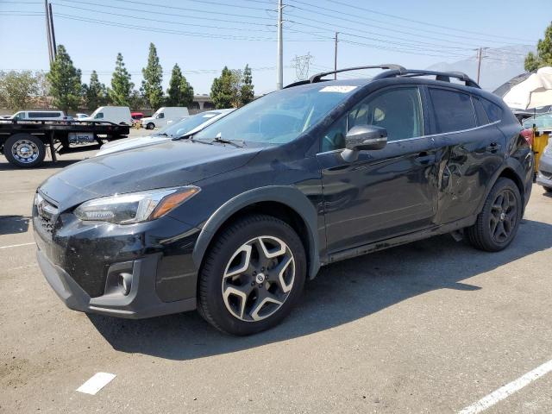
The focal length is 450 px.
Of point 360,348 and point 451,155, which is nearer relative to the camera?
point 360,348

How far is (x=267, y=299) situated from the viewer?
2.91 m

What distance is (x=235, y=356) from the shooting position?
2.68 m

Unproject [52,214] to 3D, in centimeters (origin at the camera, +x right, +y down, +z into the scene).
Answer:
(-136, 4, 271)

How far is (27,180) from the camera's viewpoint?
10391 mm

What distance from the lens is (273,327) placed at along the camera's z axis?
2998mm

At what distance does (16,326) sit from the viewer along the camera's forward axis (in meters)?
3.09

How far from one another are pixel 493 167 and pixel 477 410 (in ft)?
9.07

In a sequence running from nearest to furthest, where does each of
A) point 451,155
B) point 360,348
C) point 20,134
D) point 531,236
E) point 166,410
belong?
point 166,410, point 360,348, point 451,155, point 531,236, point 20,134

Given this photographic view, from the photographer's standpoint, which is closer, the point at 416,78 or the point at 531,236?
the point at 416,78

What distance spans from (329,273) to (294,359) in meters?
1.47

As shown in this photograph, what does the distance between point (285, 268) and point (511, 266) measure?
252 centimetres

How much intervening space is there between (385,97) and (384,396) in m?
2.29

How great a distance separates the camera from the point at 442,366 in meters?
2.56

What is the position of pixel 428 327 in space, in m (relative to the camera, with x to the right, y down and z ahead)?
(1.03, 0.81, 3.02)

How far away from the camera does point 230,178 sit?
2725 mm

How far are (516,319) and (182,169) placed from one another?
252 cm

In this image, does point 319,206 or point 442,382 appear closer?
point 442,382

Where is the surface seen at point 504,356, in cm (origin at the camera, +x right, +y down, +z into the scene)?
(137, 89, 267)

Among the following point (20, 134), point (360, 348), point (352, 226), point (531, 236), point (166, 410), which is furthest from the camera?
point (20, 134)

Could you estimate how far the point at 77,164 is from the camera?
338cm

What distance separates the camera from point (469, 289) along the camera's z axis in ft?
12.0

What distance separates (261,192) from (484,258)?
9.14 feet
